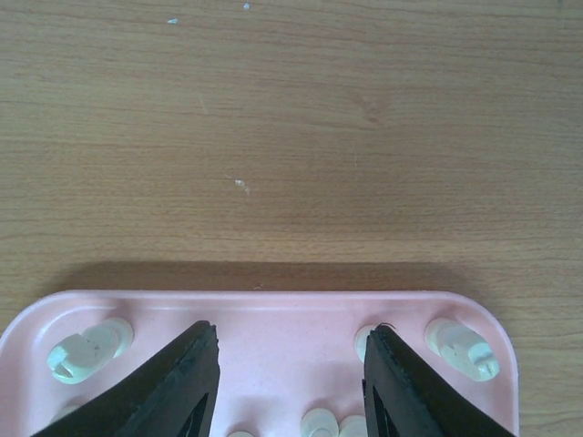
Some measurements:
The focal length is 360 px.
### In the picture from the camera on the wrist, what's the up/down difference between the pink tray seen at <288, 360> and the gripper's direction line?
Down by 0.055m

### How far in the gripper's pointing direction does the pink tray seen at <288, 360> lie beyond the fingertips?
0.045m

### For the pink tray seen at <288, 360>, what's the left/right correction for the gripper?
Left by 0.004m

